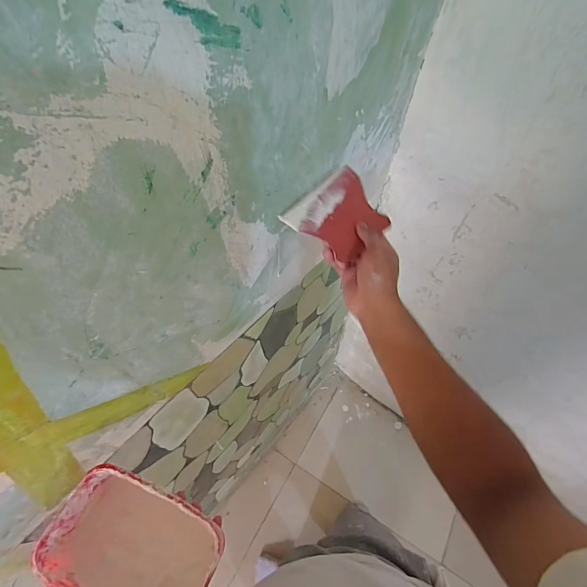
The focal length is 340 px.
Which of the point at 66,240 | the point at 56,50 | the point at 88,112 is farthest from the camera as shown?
the point at 66,240

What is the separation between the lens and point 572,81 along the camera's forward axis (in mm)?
430

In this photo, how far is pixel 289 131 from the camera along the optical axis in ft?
1.245

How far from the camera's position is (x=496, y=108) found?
0.516 meters

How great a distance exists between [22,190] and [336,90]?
0.343 metres

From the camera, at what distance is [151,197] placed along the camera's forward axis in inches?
11.40

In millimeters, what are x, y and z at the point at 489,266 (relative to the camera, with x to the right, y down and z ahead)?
(410, -57, 706)

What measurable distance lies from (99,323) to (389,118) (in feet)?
1.728

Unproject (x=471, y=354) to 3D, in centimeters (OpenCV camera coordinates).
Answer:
(47.2, 16.3, 89.5)

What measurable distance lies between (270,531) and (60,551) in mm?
1107

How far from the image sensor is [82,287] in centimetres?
28.7

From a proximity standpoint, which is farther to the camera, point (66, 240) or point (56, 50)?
point (66, 240)

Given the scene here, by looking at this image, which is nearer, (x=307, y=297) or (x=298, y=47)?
(x=298, y=47)

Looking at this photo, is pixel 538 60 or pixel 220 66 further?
pixel 538 60

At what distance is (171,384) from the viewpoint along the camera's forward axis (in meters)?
0.507

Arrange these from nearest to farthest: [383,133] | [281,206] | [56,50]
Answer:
[56,50]
[281,206]
[383,133]

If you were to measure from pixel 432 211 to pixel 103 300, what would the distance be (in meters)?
0.631

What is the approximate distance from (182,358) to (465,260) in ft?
1.993

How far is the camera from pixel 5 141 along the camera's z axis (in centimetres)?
19.2

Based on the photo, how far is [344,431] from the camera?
56.97 inches

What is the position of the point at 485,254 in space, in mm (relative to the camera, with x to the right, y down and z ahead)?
(392, -80, 689)

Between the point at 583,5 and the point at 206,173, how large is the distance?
474 mm

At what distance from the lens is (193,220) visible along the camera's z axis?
1.131 feet
